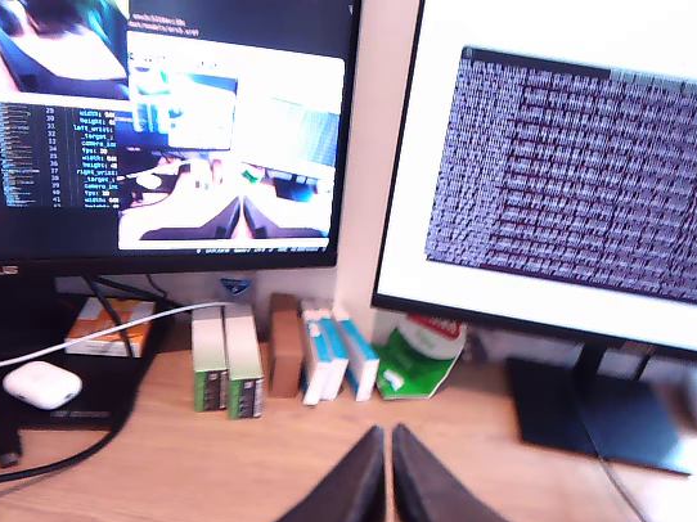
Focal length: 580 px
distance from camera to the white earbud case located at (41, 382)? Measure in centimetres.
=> 54.3 cm
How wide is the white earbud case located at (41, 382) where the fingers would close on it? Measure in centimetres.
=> 6.0 cm
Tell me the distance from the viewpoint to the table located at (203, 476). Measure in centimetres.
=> 51.0 cm
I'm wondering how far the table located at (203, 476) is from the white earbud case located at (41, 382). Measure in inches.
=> 7.1 in
